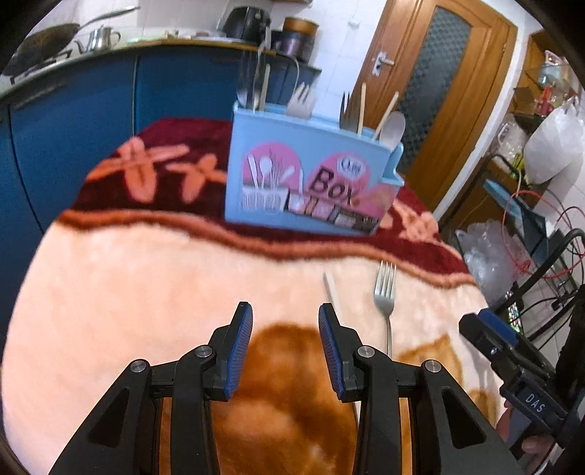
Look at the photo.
(1) The spot at pixel (441,151) is how far from the camera?
A) 32.5 cm B) 109.5 cm C) 59.6 cm D) 201.2 cm
Solution: B
(2) how far is the metal fork at (385,303) from the spot at pixel (323,324) in real life
A) 21.8 cm B) 12.0 cm
Solution: B
(3) the light blue utensil box at (307,179) further from lens than the spot at pixel (323,324)
A) No B) Yes
Solution: B
(4) The spot at pixel (342,169) closer than the spot at pixel (172,93)?
A) Yes B) No
Solution: A
(5) Estimate the distance from the camera to the metal fork at (385,303).
A) 37.3 cm B) 19.6 cm
Solution: B
(6) The spot at pixel (323,244) from the pale chopstick at (332,289), distance?
A) 3.2 cm B) 5.4 cm
Solution: B
